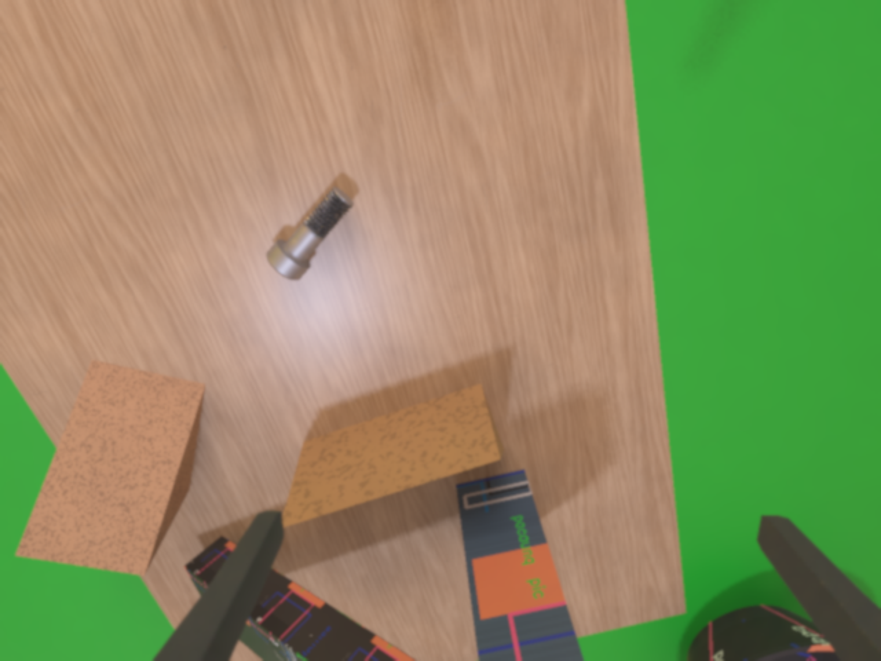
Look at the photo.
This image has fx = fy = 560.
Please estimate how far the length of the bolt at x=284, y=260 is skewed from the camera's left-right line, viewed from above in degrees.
47
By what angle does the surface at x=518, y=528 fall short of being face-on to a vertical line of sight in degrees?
90
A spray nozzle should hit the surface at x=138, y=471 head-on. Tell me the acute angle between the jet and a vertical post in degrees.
41
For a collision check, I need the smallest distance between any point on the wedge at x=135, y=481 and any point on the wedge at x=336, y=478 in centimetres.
5.4
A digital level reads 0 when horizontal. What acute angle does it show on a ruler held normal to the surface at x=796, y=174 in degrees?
90
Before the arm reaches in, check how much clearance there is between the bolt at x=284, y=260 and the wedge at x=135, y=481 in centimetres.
7.9
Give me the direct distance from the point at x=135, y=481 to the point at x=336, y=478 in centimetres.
9.6
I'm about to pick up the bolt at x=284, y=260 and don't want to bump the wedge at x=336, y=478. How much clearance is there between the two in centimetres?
8.7
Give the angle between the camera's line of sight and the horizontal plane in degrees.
66
